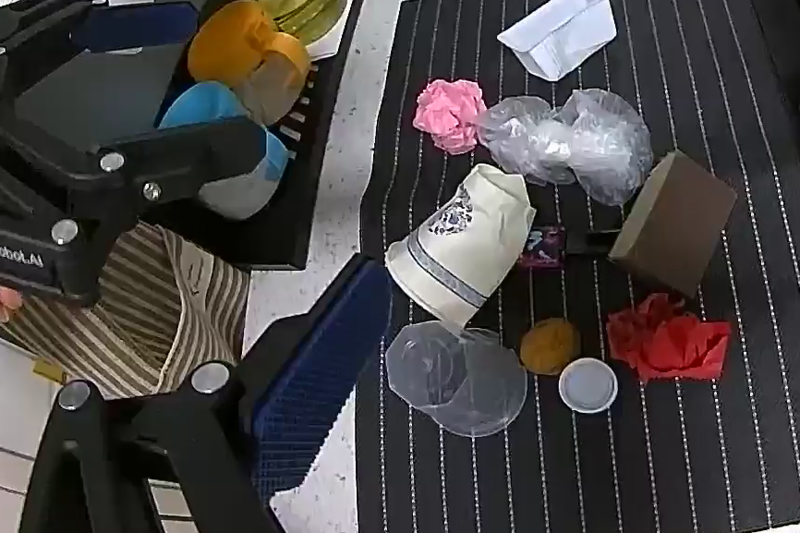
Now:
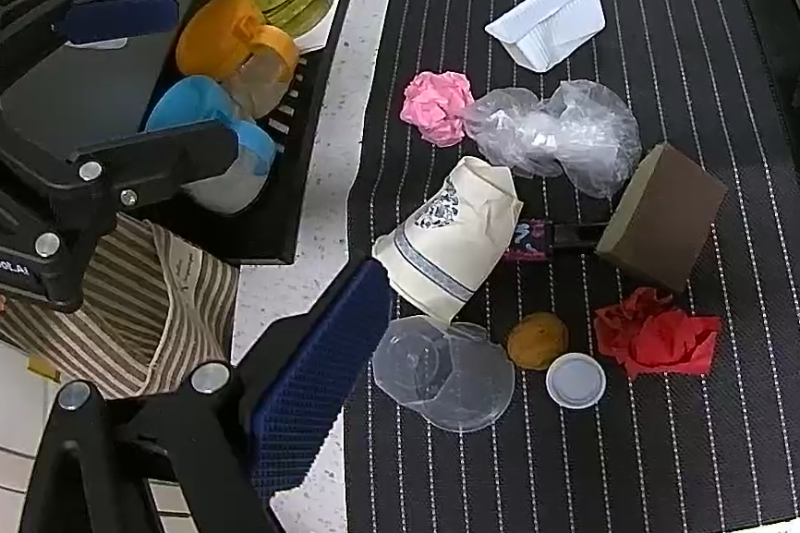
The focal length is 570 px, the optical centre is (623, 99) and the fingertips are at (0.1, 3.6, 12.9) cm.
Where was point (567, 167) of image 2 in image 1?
[580, 175]
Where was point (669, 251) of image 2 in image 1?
[680, 257]
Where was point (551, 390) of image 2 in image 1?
[564, 394]
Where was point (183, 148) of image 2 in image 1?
[207, 143]
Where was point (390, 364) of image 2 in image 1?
[404, 368]
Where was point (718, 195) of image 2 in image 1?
[728, 202]
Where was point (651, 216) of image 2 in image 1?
[663, 223]
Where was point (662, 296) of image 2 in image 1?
[674, 301]
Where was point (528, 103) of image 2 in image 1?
[541, 111]
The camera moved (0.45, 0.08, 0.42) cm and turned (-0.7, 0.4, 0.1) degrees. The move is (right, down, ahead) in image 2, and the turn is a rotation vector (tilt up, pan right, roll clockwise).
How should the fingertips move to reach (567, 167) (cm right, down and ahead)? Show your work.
In image 1: (580, 175)
Lens distortion: small
Corrected for the turn = (580, 175) rotated by (0.7, -0.4, -0.1) degrees = (576, 168)
Parallax in x = 576 - 567 = 9 px, too small to triangulate
Depth ~ 34.9 cm
Right of the camera = (x - centre x) * depth / focal length = (567 - 623) * 34.9 / 570 = -3.4 cm
Down from the camera = (y - centre y) * depth / focal length = (167 - 99) * 34.9 / 570 = 4.2 cm
Offset = (right, down, depth) - fingertips = (-3.4, 4.2, 34.9) - (0.1, 3.6, 12.9) = (-3.5, 0.6, 22.0) cm
If I closed now, would that point be between the fingertips? no
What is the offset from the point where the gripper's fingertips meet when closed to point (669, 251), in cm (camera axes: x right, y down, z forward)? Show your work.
In image 1: (680, 257)
Lens distortion: small
Corrected for the turn = (680, 257) rotated by (0.7, -0.4, -0.1) degrees = (676, 249)
Parallax in x = 676 - 669 = 7 px, too small to triangulate
Depth ~ 30.1 cm
Right of the camera ~ 2.5 cm
Down from the camera ~ 8.2 cm
Offset = (right, down, depth) - fingertips = (2.5, 8.2, 30.1) - (0.1, 3.6, 12.9) = (2.4, 4.6, 17.2) cm
If I closed now, would that point be between the fingertips? no
